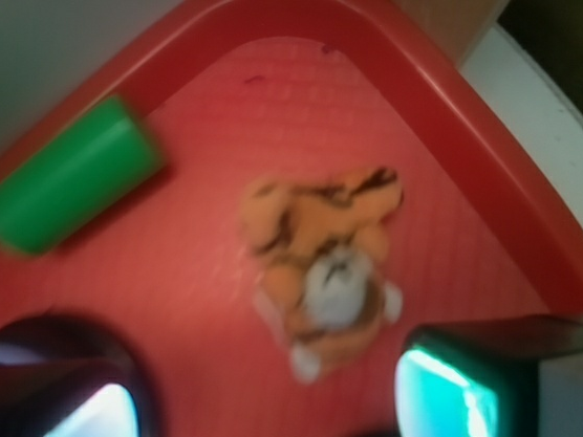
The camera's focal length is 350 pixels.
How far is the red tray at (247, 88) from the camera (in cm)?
12.4
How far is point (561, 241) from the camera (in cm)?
9.8
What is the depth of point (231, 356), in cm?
12.2
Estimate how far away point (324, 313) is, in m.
0.091
